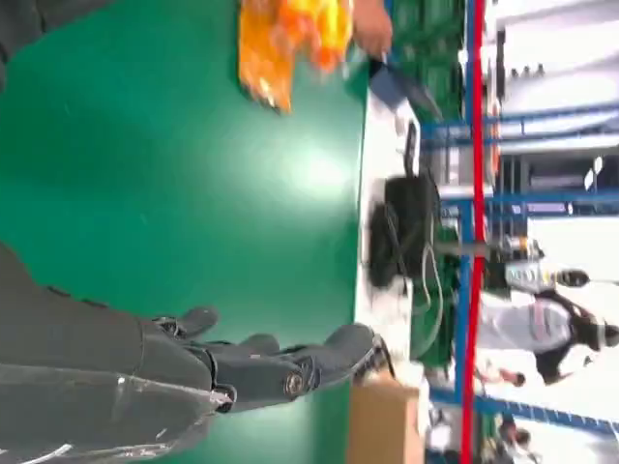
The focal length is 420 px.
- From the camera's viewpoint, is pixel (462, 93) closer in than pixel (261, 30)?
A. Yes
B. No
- B
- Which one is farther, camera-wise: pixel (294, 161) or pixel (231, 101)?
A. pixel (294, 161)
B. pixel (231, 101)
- A
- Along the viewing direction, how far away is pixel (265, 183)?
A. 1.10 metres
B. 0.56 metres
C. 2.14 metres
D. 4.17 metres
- B
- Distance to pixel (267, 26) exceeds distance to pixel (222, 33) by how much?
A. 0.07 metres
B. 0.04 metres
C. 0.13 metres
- A
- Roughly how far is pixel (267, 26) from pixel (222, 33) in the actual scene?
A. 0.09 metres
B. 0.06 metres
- A
